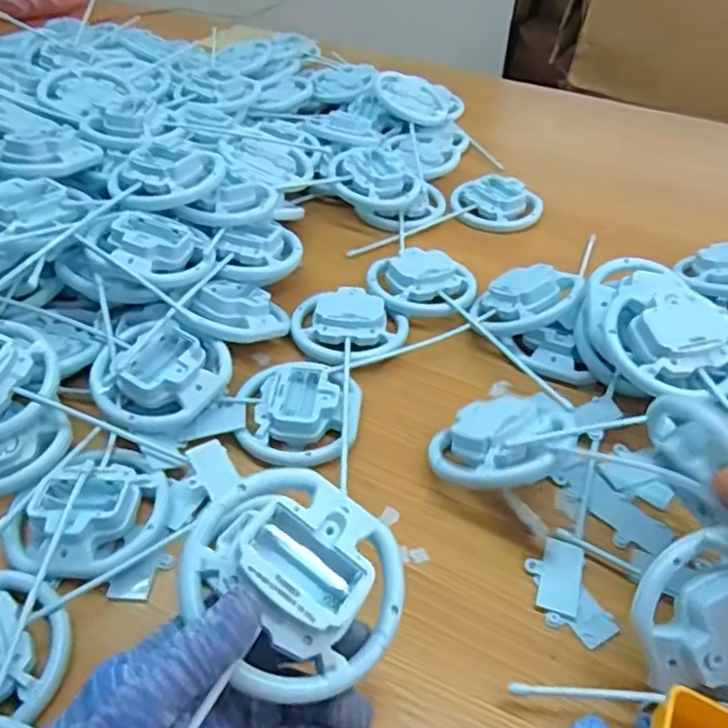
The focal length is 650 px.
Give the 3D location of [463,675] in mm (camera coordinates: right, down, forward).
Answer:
(58, 184, 383)

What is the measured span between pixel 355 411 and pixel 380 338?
0.09 m

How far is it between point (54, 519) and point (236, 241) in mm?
300

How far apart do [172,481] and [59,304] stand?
0.24 m

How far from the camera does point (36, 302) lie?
587 millimetres

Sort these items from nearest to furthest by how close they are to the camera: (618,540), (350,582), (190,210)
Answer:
(350,582) → (618,540) → (190,210)

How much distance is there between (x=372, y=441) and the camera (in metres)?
0.51

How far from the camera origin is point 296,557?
0.30 meters

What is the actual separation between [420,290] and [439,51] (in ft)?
6.08

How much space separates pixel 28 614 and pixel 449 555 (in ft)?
0.85

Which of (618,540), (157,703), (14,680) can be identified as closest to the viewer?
(157,703)

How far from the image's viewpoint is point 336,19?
2.05 meters

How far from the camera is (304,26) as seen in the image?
2.02 m

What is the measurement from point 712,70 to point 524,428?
1378 millimetres

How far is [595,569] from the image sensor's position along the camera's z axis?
0.43m

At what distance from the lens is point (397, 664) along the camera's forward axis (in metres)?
0.38

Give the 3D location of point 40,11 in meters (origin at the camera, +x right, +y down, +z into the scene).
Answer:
(-0.695, -0.757, 1.394)

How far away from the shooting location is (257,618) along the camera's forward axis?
0.27 metres

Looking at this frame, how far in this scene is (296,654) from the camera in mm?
279

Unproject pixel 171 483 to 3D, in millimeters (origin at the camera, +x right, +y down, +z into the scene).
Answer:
(-136, 85, 460)

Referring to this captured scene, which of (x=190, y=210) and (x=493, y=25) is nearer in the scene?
(x=190, y=210)

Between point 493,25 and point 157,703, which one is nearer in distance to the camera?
point 157,703

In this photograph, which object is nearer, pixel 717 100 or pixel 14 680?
pixel 14 680
